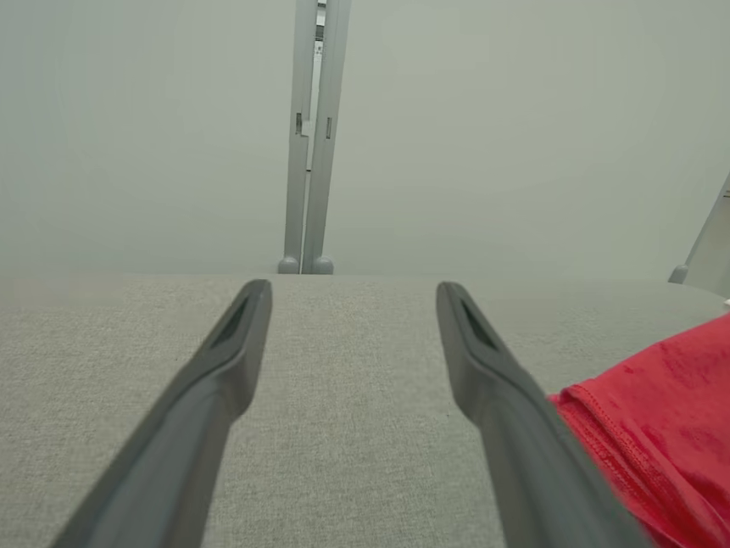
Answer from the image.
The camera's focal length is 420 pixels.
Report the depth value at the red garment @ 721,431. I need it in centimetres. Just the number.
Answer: 24.0
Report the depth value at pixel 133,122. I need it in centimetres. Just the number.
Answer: 63.0
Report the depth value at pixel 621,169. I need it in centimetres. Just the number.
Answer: 91.0
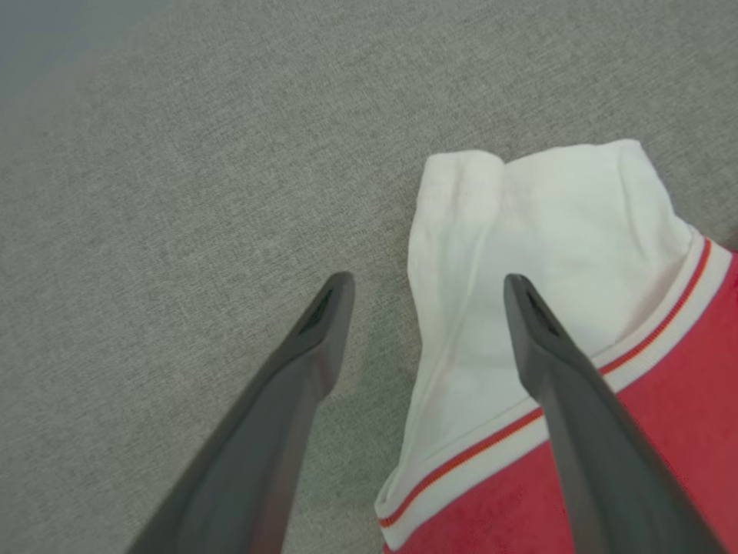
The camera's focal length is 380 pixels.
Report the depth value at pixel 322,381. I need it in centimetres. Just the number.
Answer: 8.5
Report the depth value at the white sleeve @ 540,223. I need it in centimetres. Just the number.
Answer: 12.8
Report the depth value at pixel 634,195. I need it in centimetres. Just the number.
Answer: 12.5
